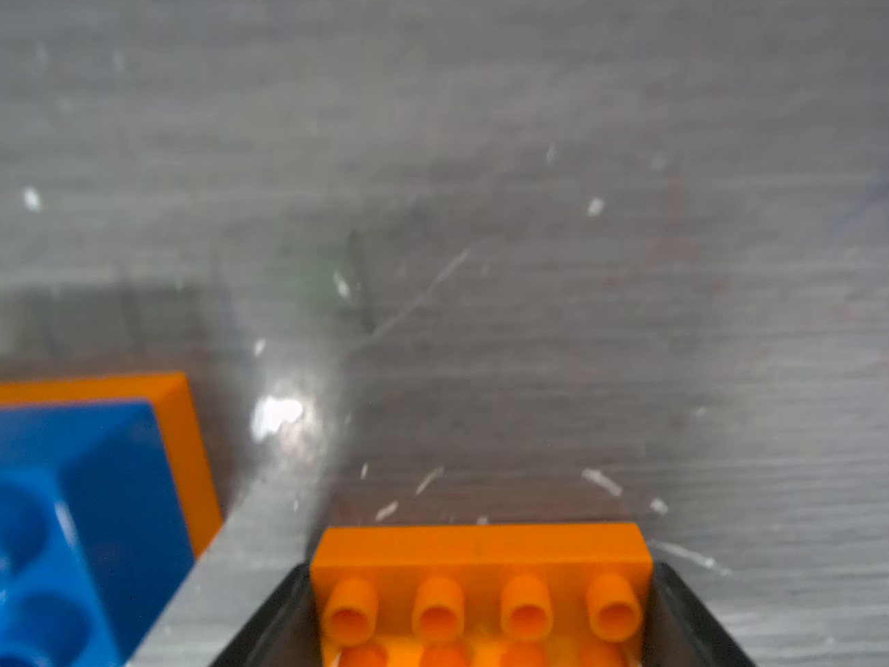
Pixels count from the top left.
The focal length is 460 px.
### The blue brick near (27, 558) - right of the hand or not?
Nope

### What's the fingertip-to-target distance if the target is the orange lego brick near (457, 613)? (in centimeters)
1.7 centimeters

